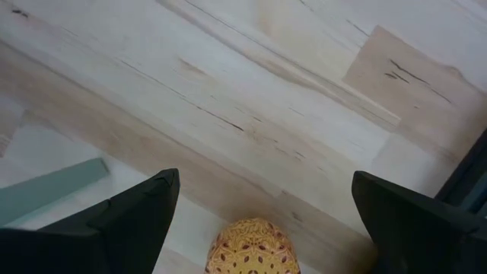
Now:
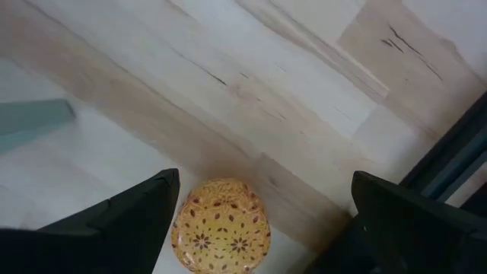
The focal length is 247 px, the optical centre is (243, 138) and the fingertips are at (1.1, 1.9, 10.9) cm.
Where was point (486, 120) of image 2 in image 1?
out of view
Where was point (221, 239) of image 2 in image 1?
out of view
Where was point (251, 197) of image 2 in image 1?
[277, 236]
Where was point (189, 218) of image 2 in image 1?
[220, 263]
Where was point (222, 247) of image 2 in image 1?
out of view
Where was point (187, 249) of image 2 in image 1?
out of view
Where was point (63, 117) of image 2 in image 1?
[99, 175]
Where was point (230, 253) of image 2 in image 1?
out of view
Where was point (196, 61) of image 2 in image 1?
[213, 111]
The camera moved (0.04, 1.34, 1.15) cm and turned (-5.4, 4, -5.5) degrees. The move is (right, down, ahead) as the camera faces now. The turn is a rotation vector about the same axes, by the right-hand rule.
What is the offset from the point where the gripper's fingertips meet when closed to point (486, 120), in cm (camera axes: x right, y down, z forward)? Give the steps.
Match in image 1: out of view, so can't triangulate
Depth by eye ≈ 16.7 cm
Right of the camera ≈ 16.6 cm
Down from the camera ≈ -1.2 cm
From the fingertips = (right, down, depth) − fingertips = (16.6, -1.2, 16.7) − (1.1, 1.9, 10.9) = (15.5, -3.1, 5.8) cm
Would closing now pinch that exact spot? no
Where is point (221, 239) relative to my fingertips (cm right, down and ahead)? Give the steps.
Match in image 1: out of view, so can't triangulate
Depth by eye ≈ 15.1 cm
Right of the camera = (x − centre x) × depth ÷ focal length = (221 − 243) × 15.1 ÷ 247 = -1.3 cm
Down from the camera = (y − centre y) × depth ÷ focal length = (239 − 138) × 15.1 ÷ 247 = 6.2 cm
From the fingertips = (right, down, depth) − fingertips = (-1.3, 6.2, 15.1) − (1.1, 1.9, 10.9) = (-2.4, 4.3, 4.2) cm
Would closing now pinch that exact spot? no
